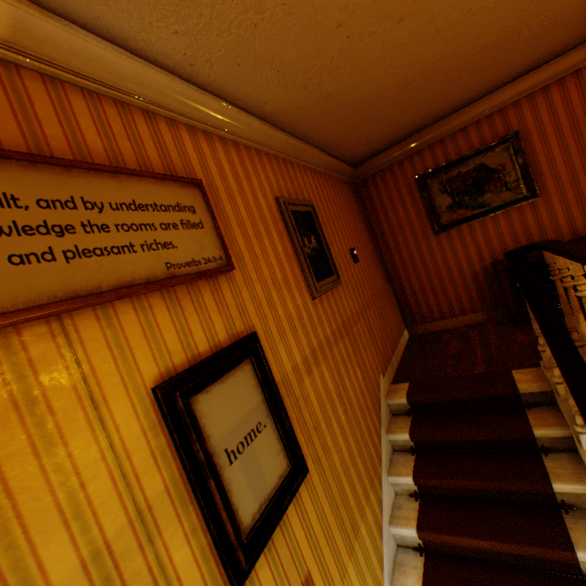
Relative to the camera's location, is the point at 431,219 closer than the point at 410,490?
No

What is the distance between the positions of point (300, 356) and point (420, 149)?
418 cm

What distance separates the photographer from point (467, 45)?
2707mm

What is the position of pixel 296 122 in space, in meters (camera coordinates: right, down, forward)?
(0.03, -1.71, 2.94)

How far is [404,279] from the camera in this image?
5.25 m

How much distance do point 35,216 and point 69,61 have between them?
0.87 metres

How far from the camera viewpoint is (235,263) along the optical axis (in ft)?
6.56

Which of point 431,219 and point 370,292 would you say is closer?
point 370,292

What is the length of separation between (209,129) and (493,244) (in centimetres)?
443

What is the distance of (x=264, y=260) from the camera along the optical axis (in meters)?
2.29

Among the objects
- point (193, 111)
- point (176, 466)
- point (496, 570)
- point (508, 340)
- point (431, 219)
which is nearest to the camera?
point (176, 466)

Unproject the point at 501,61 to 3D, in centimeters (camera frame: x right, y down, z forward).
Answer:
(233, -258, 327)

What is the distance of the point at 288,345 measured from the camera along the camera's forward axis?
7.34 ft

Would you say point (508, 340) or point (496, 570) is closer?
point (496, 570)

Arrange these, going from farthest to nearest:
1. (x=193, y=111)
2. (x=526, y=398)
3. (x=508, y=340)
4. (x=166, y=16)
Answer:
(x=508, y=340)
(x=526, y=398)
(x=193, y=111)
(x=166, y=16)

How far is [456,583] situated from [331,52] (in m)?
4.15

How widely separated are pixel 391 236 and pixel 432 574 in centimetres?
437

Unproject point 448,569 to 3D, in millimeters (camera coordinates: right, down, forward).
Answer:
(1271, 2262, 2400)

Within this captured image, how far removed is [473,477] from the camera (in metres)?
2.59

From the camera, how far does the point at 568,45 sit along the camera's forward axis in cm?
349

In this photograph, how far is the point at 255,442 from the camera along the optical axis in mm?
1672

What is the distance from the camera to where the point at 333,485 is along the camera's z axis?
86.8 inches

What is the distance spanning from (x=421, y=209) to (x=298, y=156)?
8.45ft
